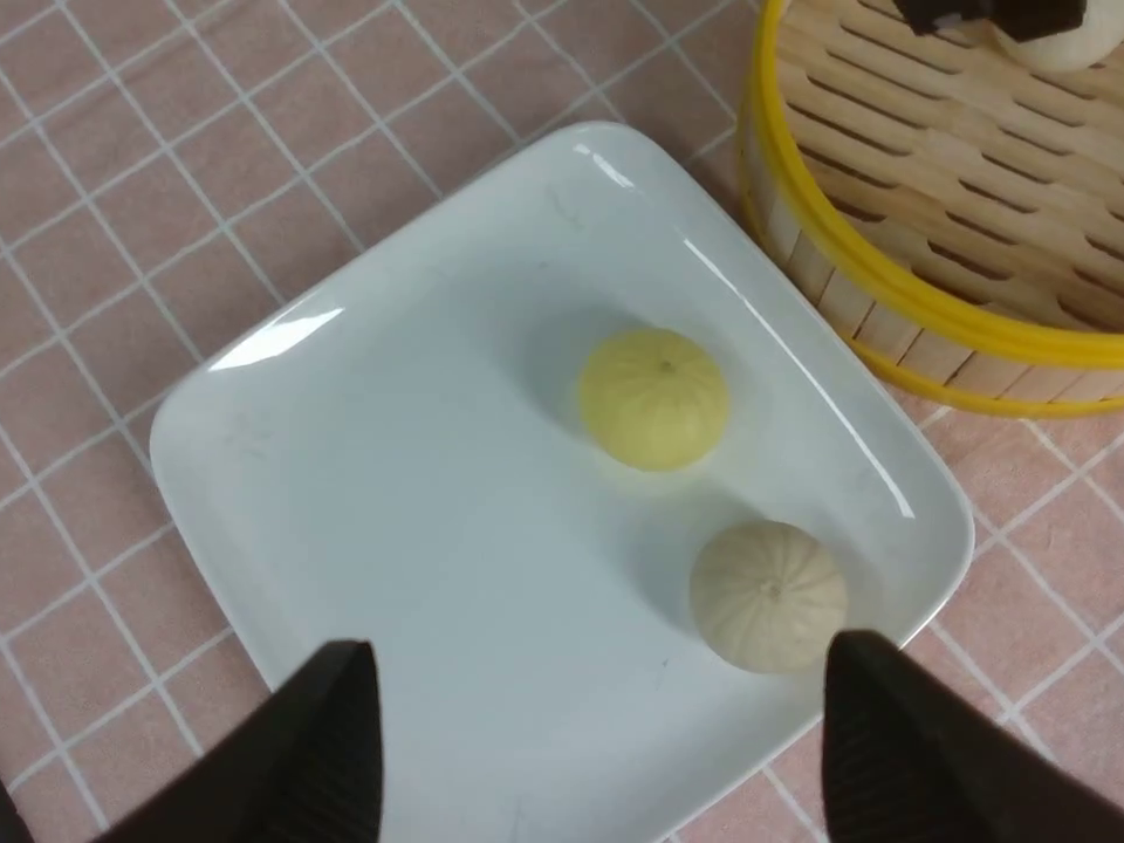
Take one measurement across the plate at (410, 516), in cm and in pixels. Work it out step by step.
True span ~ 24.9 cm
Edge pixels: (368, 252), (751, 772)
Apparent span = sqrt((751 - 368)**2 + (772 - 252)**2) = 646 px
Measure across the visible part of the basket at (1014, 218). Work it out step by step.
True span ~ 14.6 cm
Edge pixels: (1010, 62), (1010, 415)
Apparent span = 415 - 62 = 353 px
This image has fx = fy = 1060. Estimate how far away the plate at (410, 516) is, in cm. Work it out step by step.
Distance from the camera = focal length * true span / apparent span = 1060 * 24.9 / 646 = 40.9 cm
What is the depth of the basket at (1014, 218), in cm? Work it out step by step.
Distance from the camera = focal length * true span / apparent span = 1060 * 14.6 / 353 = 43.8 cm
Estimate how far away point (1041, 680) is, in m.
0.381
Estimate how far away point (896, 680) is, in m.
0.101
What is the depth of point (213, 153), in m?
0.475
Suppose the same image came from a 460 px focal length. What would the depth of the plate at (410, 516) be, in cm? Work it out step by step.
Distance from the camera = focal length * true span / apparent span = 460 * 24.9 / 646 = 17.7 cm
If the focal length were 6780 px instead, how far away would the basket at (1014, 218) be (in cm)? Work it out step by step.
Distance from the camera = focal length * true span / apparent span = 6780 * 14.6 / 353 = 280.4 cm
